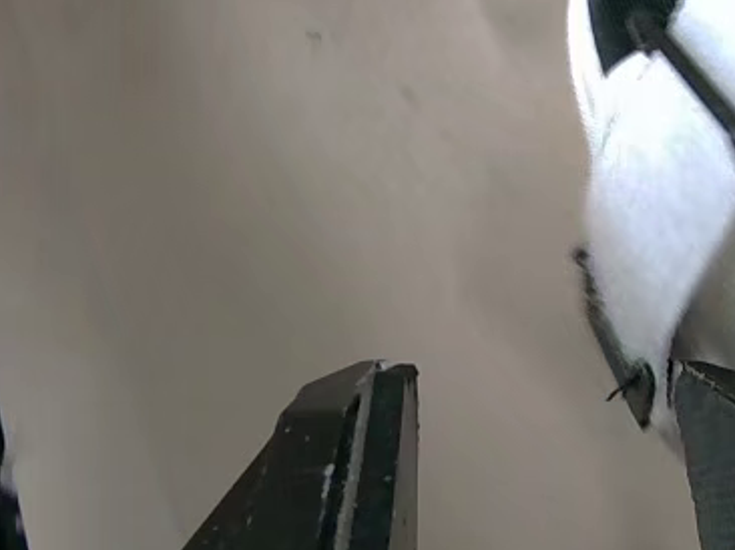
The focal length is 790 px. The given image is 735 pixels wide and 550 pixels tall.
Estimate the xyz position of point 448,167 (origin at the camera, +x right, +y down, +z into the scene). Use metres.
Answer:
(0.016, -0.021, 0.155)

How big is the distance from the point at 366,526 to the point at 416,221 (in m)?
0.094

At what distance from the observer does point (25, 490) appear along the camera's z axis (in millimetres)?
157

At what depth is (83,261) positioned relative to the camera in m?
0.173

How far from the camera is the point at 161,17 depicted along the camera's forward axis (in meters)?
0.192

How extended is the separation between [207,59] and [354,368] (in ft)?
0.382

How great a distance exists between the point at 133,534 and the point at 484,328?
7.4 centimetres

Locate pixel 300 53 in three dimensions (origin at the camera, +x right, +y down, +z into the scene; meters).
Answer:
(-0.014, -0.048, 0.177)

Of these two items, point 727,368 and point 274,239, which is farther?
point 274,239

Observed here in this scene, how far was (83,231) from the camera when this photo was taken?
17.6cm

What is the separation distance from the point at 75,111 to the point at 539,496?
13.8cm

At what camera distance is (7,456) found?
0.162 m

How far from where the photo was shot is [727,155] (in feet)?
0.251

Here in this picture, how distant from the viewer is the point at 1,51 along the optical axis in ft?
0.671

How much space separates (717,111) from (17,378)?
0.474 feet

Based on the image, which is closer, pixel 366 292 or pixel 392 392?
pixel 392 392

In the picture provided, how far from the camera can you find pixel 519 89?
0.157 metres

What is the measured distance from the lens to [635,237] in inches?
3.65

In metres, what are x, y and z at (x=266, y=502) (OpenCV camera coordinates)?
(-0.008, 0.019, 0.067)

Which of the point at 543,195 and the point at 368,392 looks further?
the point at 543,195

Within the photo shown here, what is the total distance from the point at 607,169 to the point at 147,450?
0.333ft
